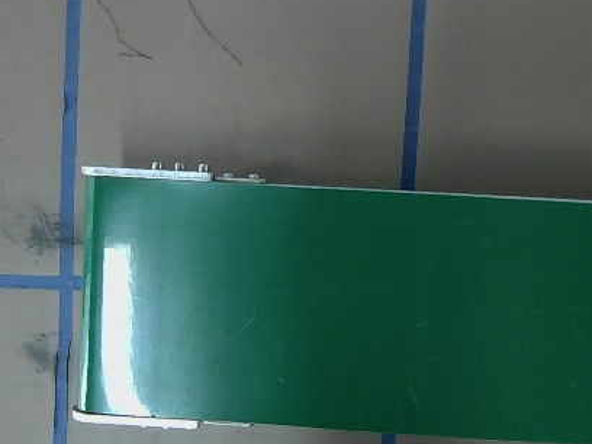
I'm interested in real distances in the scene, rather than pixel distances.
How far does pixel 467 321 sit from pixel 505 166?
127 millimetres

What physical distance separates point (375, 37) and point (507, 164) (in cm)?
12.9

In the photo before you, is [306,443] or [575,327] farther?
[306,443]

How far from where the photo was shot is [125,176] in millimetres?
403

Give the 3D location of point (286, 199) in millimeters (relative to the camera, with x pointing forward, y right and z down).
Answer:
(410, -6, -14)

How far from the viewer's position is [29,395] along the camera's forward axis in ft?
1.57

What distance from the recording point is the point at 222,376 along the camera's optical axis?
1.353ft

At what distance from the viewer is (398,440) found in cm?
49.3

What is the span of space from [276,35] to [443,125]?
0.436ft

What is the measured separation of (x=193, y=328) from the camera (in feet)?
1.35

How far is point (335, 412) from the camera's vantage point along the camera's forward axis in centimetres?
41.6

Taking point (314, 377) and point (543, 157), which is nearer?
point (314, 377)

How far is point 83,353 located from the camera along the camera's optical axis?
0.41 metres

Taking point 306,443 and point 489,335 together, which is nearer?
point 489,335

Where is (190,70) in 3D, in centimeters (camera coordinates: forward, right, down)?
(47.2, -7.4, -10.7)

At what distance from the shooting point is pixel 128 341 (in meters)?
0.41

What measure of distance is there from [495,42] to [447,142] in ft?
0.25

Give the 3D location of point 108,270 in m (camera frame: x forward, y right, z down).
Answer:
(0.407, -0.116, 0.030)

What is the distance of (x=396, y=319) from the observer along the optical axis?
1.367 ft

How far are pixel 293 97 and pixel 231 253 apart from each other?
131mm

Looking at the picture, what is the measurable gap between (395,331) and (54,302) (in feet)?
0.80
